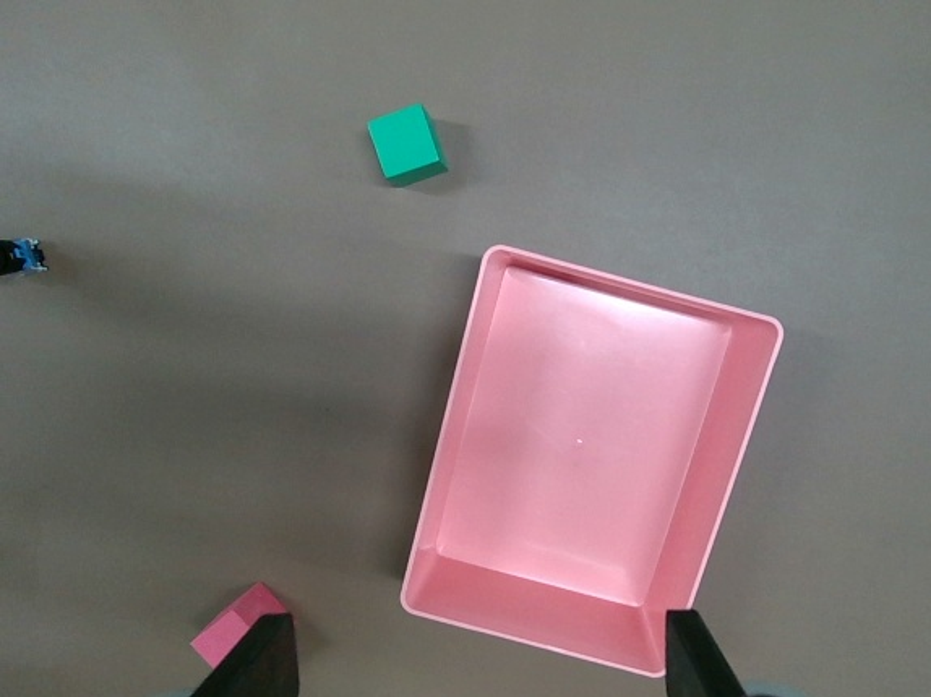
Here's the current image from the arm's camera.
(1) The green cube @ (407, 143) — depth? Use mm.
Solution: Roughly 523 millimetres from the viewpoint.
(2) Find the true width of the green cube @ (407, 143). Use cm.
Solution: 5 centimetres
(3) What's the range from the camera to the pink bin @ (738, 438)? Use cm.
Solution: Roughly 51 centimetres.
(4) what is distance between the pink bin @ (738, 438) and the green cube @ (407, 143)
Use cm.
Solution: Just about 37 centimetres.
